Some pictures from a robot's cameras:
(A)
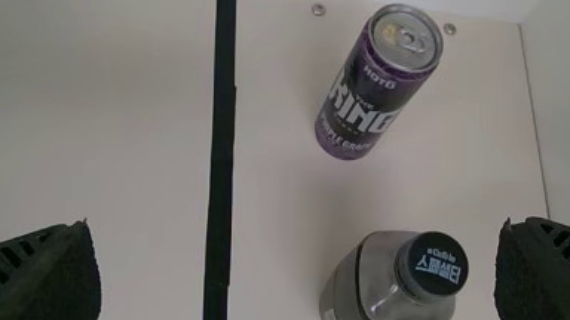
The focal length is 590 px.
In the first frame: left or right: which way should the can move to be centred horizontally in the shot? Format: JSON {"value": "left"}
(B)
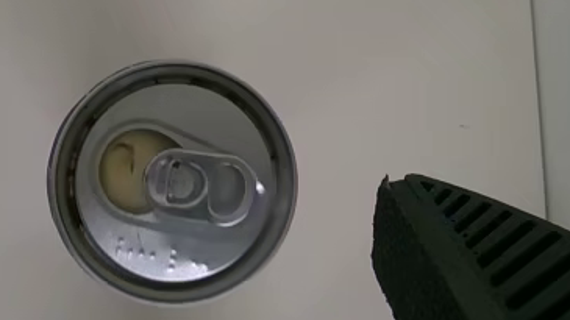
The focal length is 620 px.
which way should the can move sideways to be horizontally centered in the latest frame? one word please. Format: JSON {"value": "right"}
